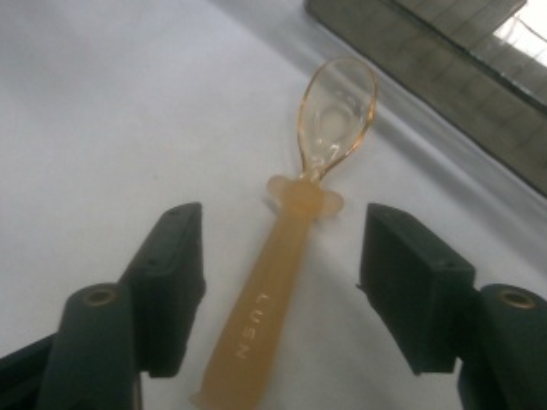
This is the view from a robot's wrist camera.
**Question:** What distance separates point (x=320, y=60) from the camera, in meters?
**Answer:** 0.163m

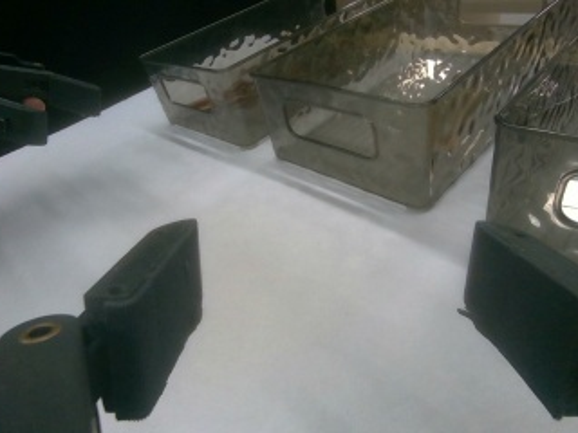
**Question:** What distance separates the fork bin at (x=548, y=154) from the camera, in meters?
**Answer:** 0.170m

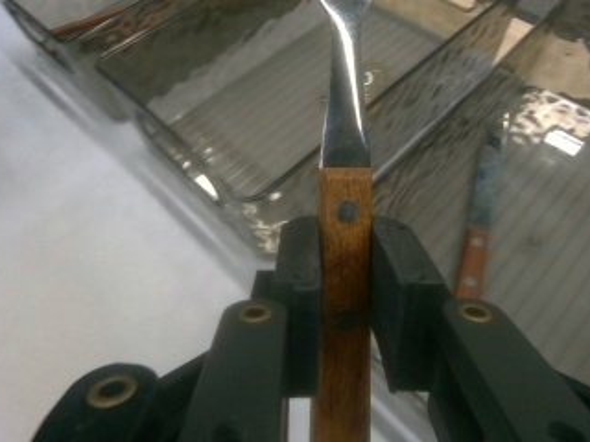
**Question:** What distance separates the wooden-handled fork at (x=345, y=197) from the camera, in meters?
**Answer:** 0.084m

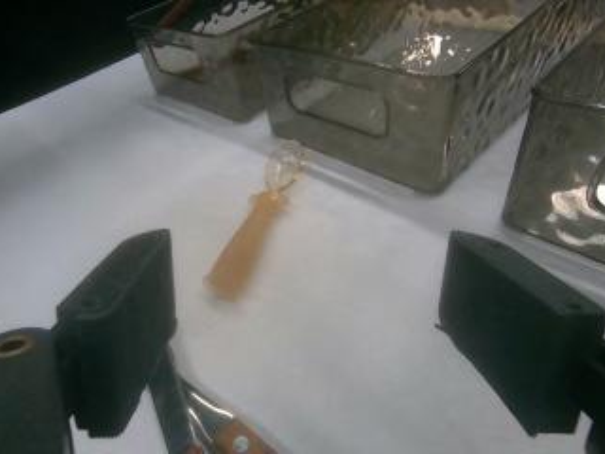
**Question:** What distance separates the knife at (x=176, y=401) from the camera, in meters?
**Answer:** 0.170m

